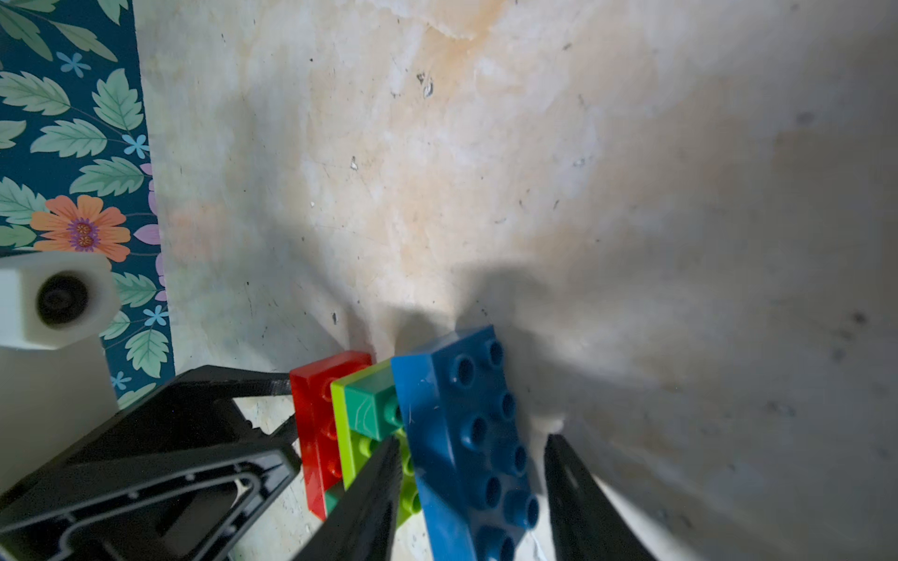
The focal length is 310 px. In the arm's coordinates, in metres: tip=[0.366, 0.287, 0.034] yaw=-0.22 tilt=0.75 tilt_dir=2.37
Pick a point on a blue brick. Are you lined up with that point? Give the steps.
Blue brick: at (456, 402)
Spot straight below the gripper: (465, 451)
Offset right in the picture ≈ -0.001 m
Offset up in the picture ≈ 0.016 m
Picture right, in the arm's axes = (cos(yaw), sin(yaw)) = (cos(-0.22), sin(-0.22)) = (0.976, -0.218)
Picture up, in the arm's axes = (-sin(yaw), cos(yaw)) = (0.218, 0.976)
Move = offset right × picture right + offset up × picture up = -0.001 × (0.976, -0.218) + 0.016 × (0.218, 0.976) = (0.003, 0.016) m
Target = tip + move = (0.366, 0.287) + (0.003, 0.016) = (0.369, 0.303) m
Distance to move = √(0.003² + 0.016²) = 0.016 m
Lined up (within 0.02 m)? 0.016 < 0.02, so yes
